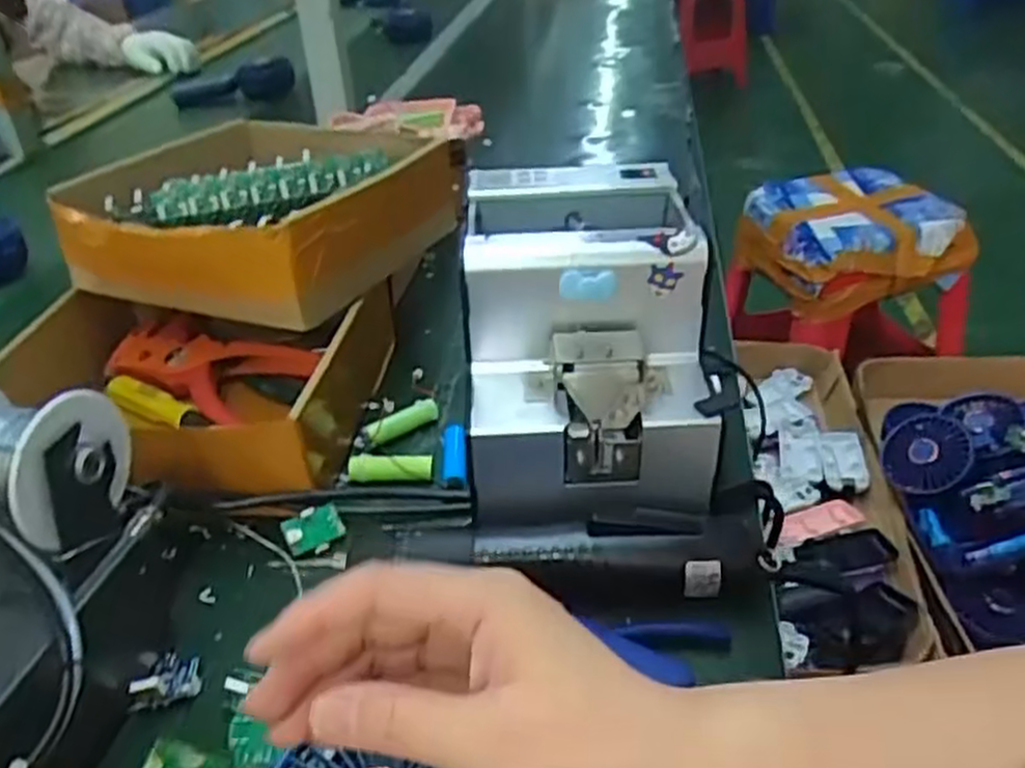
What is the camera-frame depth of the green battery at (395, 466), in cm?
48.8
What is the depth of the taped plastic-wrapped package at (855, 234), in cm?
139.9
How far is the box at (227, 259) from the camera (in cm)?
58.8
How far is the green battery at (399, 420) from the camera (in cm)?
52.9
